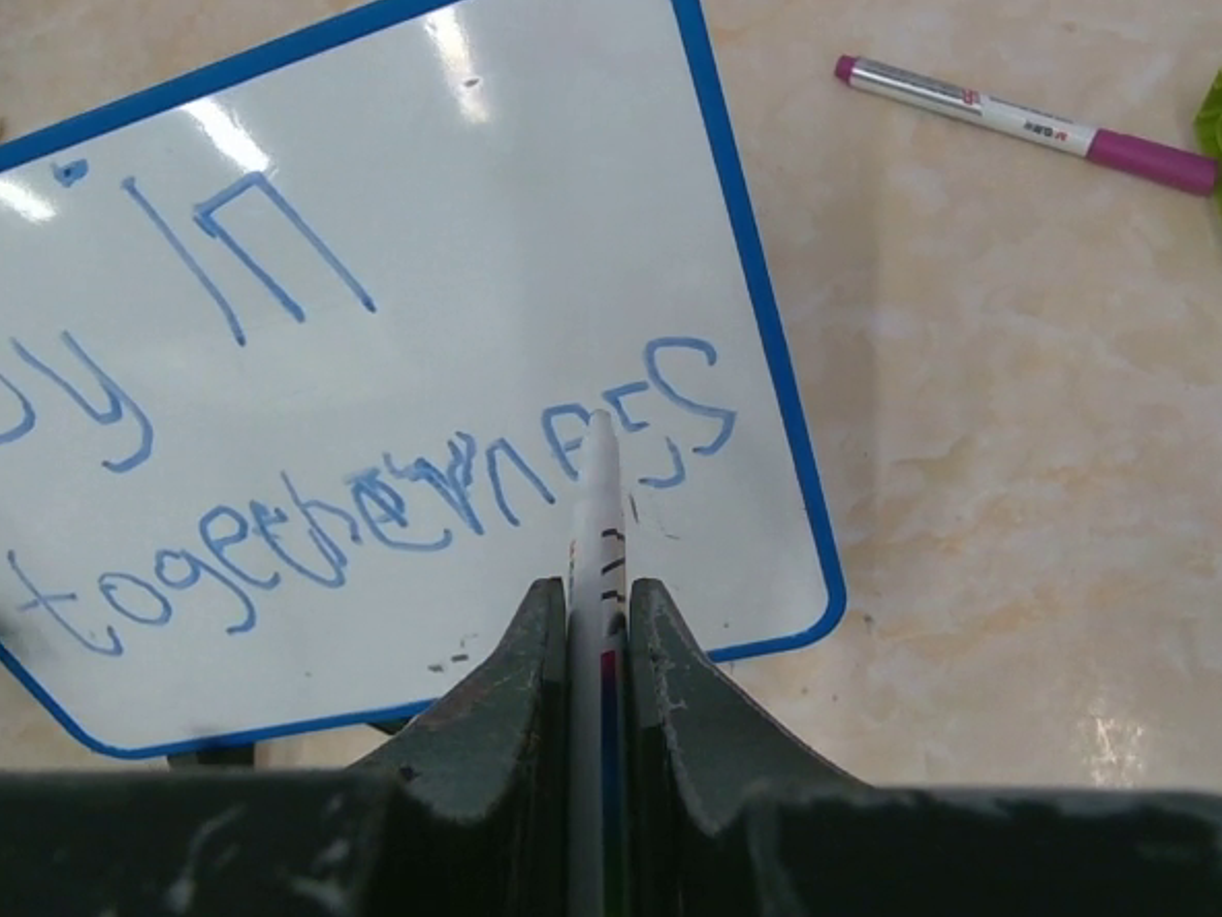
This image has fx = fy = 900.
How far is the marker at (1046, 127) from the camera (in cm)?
32.1
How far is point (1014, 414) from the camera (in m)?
0.307
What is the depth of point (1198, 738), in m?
0.269
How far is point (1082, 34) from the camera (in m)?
0.333
